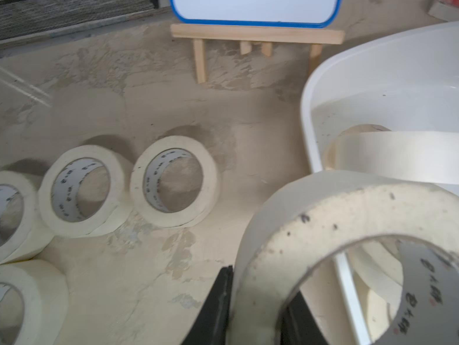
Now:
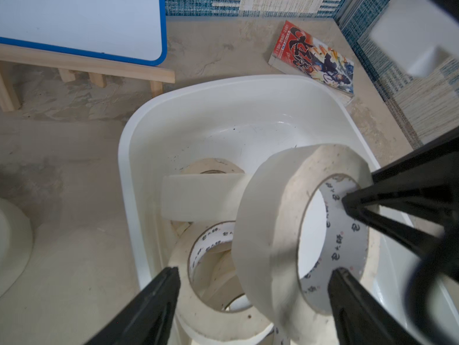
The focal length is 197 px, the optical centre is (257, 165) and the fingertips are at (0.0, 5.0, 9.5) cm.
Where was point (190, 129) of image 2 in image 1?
[340, 94]
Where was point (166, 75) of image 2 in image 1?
[334, 36]
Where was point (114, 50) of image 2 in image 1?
[288, 17]
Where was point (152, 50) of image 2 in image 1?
[326, 10]
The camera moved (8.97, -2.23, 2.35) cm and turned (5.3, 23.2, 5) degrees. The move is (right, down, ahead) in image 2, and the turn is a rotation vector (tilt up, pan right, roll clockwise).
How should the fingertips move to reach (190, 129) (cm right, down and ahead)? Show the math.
Match in image 1: (340, 94)
Lens distortion: small
Corrected for the turn = (340, 94) rotated by (-5.3, -23.2, -5) degrees = (250, 116)
Parallax in x = 250 - 190 = 60 px
Pixels from centre = 250 - 257 = -7 px
Depth = (focal length * move right - pixels from centre * move ahead) / parallax = (197 * 8.97 - (-7) * 2.35) / 60 = (1767.09 - (-16.45)) / 60 = 1783.54 / 60 = 29.7 cm
Right of the camera ~ -10.1 cm
Down from the camera ~ -5.1 cm
From the fingertips = (right, down, depth) - fingertips = (-10.1, -5.1, 29.7) - (0.0, 5.0, 9.5) = (-10.1, -10.1, 20.2) cm
Would closing now pinch that exact spot? no
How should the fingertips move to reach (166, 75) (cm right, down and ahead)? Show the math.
Match in image 1: (334, 36)
Lens distortion: small
Corrected for the turn = (334, 36) rotated by (-5.3, -23.2, -5) degrees = (240, 65)
Parallax in x = 240 - 166 = 74 px
Pixels from centre = 240 - 257 = -17 px
Depth = (focal length * move right - pixels from centre * move ahead) / parallax = (197 * 8.97 - (-17) * 2.35) / 74 = (1767.09 - (-39.95)) / 74 = 1807.04 / 74 = 24.4 cm
Right of the camera ~ -11.3 cm
Down from the camera ~ -10.5 cm
From the fingertips = (right, down, depth) - fingertips = (-11.3, -10.5, 24.4) - (0.0, 5.0, 9.5) = (-11.3, -15.5, 14.9) cm
Would closing now pinch that exact spot? no
